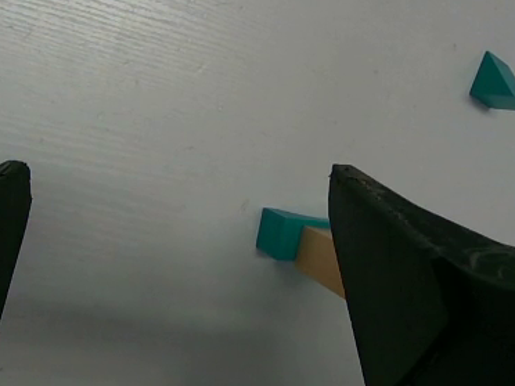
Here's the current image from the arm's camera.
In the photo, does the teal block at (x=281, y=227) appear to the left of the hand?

No

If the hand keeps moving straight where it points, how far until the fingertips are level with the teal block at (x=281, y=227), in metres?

0.064

